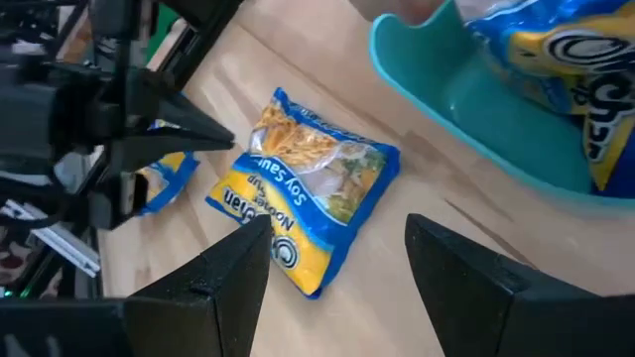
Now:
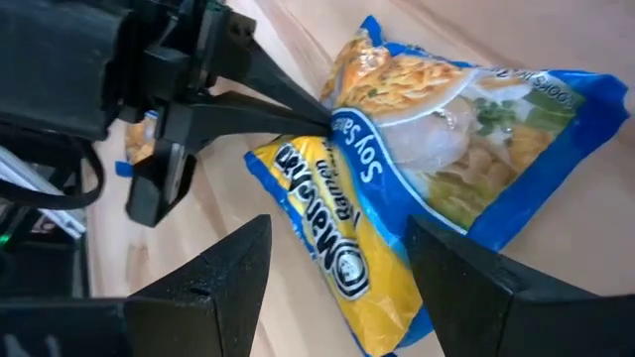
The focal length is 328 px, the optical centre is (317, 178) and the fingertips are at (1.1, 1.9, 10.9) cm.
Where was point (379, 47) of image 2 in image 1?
[289, 115]
